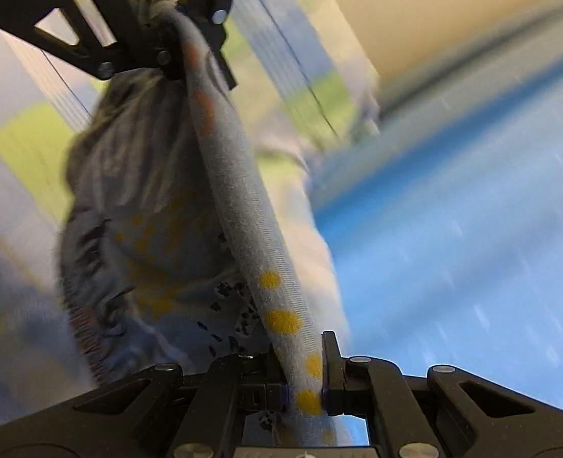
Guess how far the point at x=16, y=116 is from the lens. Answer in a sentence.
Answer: The distance between the lens and the point at x=16, y=116 is 35.7 centimetres.
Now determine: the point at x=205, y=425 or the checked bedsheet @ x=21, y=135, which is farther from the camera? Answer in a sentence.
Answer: Between the point at x=205, y=425 and the checked bedsheet @ x=21, y=135, the more distant from the lens is the checked bedsheet @ x=21, y=135.
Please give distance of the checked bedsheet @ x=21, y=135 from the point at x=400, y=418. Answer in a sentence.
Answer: The direct distance between the checked bedsheet @ x=21, y=135 and the point at x=400, y=418 works out to 45.9 centimetres.
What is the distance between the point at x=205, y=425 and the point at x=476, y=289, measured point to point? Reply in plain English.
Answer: Straight-line distance, the point at x=205, y=425 to the point at x=476, y=289: 62.7 centimetres.
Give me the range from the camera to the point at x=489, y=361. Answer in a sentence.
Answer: Looking through the camera, the point at x=489, y=361 is about 52.3 centimetres away.
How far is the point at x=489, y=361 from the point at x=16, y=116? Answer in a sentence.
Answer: Measured point to point, the point at x=489, y=361 and the point at x=16, y=116 are 75.6 centimetres apart.
